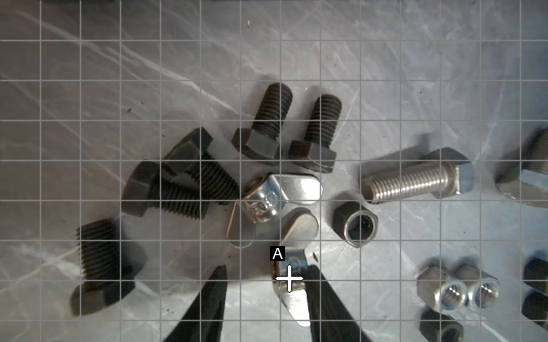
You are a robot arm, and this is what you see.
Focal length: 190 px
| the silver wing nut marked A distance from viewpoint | 3.9 in |
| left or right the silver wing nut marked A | Right |
